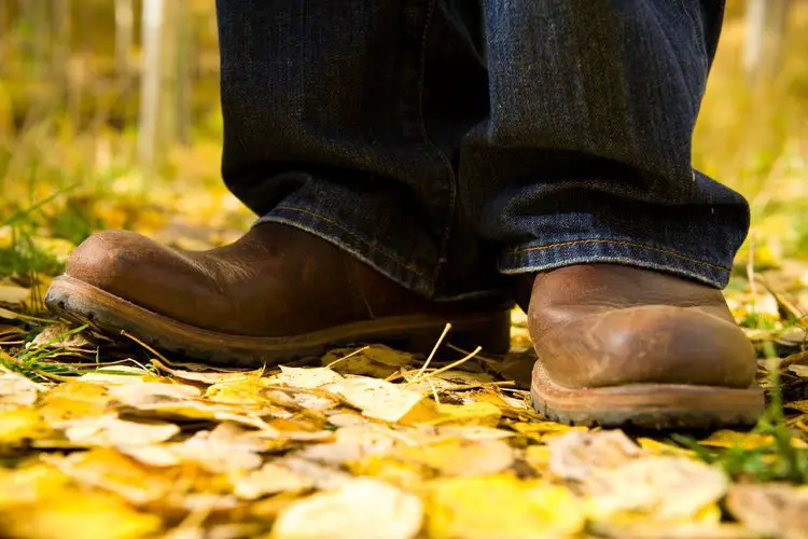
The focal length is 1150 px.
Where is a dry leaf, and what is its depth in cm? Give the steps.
Location: (655, 487)
Endpoints: (582, 488), (727, 485)
Span in pixels = sqrt((727 - 582)**2 + (488 - 485)**2) = 145 px
True span ~ 6.6 cm
Distance = focal length * true span / span in pixels = 1150 * 6.6 / 145 = 52.3 cm
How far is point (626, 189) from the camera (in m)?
0.678
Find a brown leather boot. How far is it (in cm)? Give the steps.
Location: (256, 298)
Endpoints: (53, 281), (509, 323)
Span in pixels = sqrt((509 - 53)**2 + (323 - 281)**2) = 458 px
True span ~ 29.2 cm
Distance = focal length * true span / span in pixels = 1150 * 29.2 / 458 = 73.3 cm
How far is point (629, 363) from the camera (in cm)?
61.3
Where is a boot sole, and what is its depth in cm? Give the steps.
Location: (268, 349)
Endpoints: (45, 301), (507, 343)
Span in pixels = sqrt((507 - 45)**2 + (343 - 301)**2) = 464 px
True span ~ 29.2 cm
Distance = focal length * true span / span in pixels = 1150 * 29.2 / 464 = 72.4 cm
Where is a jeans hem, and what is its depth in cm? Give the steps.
Location: (365, 251)
Endpoints: (273, 210), (497, 296)
Span in pixels = sqrt((497 - 273)**2 + (296 - 210)**2) = 240 px
True span ~ 15.9 cm
Distance = focal length * true span / span in pixels = 1150 * 15.9 / 240 = 76.2 cm
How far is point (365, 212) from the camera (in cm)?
76.5
